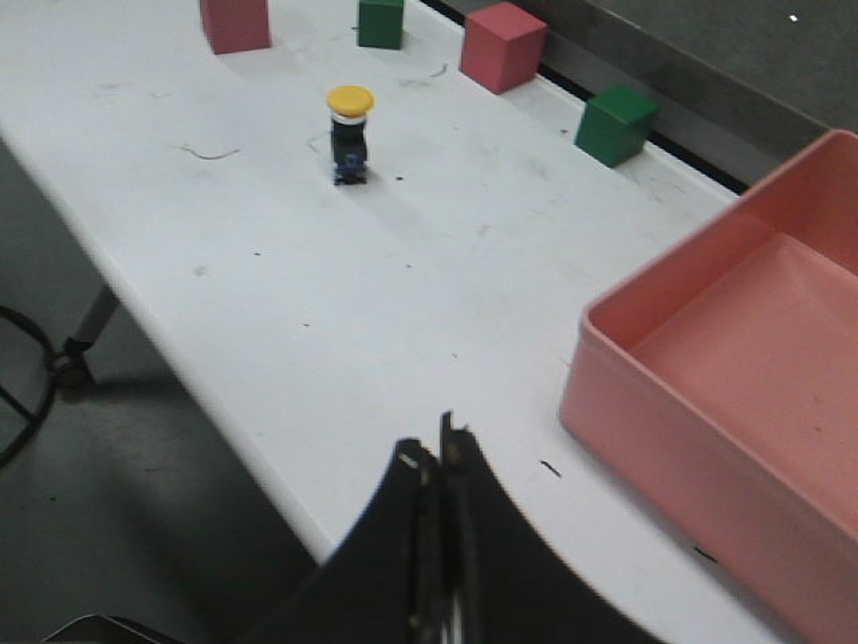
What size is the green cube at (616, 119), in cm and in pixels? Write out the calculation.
Physical size: about 6.7 cm
Edges: (597, 158), (631, 90)
Apparent size = sqrt((631 - 597)^2 + (158 - 90)^2) = 76 px
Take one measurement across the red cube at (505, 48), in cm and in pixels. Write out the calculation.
Physical size: about 8.0 cm
Edges: (464, 40), (540, 55)
Apparent size = sqrt((540 - 464)^2 + (55 - 40)^2) = 77 px
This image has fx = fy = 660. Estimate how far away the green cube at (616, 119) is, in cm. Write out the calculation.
Depth = focal length * physical size / apparent size = 660 * 6.7 / 76 = 58.2 cm
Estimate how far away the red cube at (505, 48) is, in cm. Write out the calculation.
Depth = focal length * physical size / apparent size = 660 * 8.0 / 77 = 68.6 cm
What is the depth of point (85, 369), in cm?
126.7
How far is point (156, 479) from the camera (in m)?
1.163
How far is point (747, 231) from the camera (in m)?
0.494
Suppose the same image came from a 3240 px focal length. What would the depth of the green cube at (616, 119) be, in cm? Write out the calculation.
Depth = focal length * physical size / apparent size = 3240 * 6.7 / 76 = 285.6 cm
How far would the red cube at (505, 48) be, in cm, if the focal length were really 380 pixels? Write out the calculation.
Depth = focal length * physical size / apparent size = 380 * 8.0 / 77 = 39.5 cm
